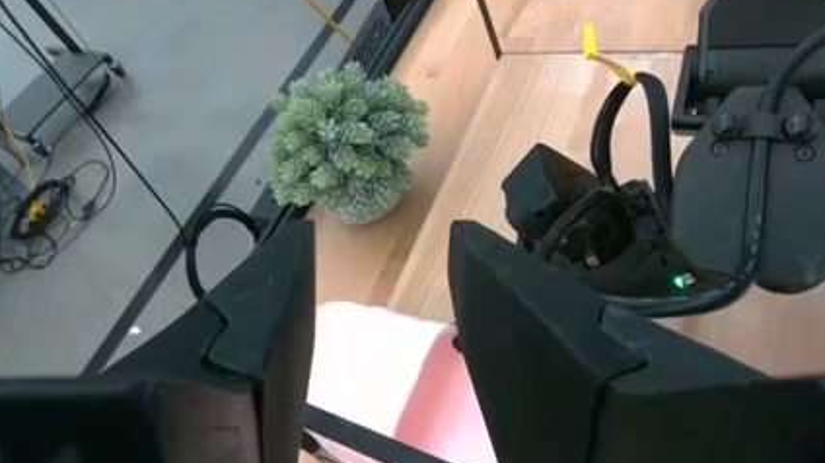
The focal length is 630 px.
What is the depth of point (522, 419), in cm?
7.7
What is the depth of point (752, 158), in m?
0.241
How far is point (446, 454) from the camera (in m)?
0.357
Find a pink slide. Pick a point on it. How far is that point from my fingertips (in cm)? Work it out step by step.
Where the fingertips would meet: pixel (388, 253), depth ≈ 11.0 cm
Pink slide: pixel (392, 382), depth ≈ 37.5 cm
Ahead = object depth - fingertip depth = 37.5 - 11.0 = 26.5 cm
Right of the fingertips ≈ 2.7 cm
Down from the fingertips ≈ 12.3 cm
Total distance = √(ahead² + right² + down²) = √(26.5² + 2.7² + 12.3²) = 29.3 cm
